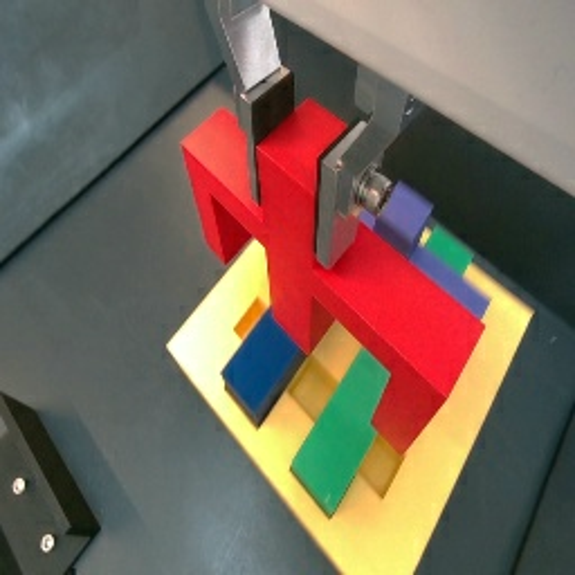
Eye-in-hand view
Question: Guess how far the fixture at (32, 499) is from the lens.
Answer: 0.310 metres.

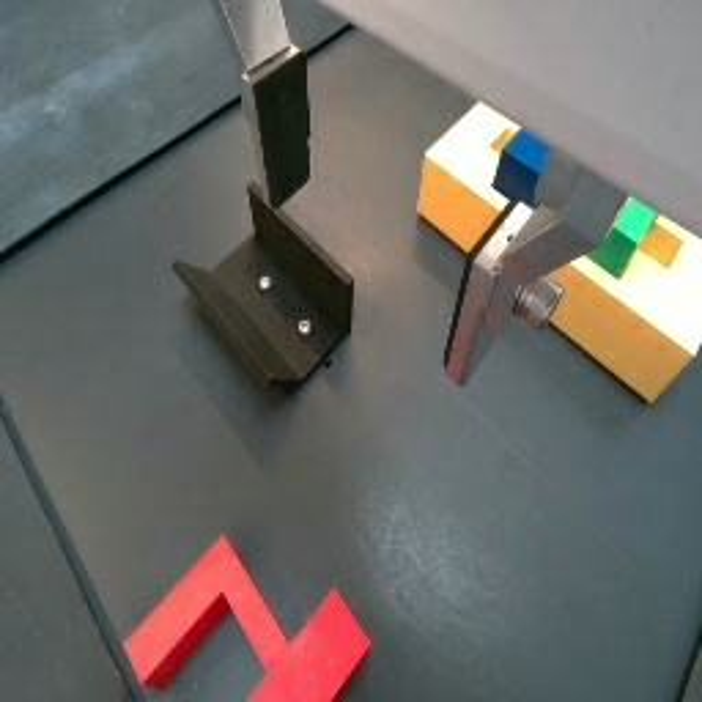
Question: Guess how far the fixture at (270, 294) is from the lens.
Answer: 0.367 metres.

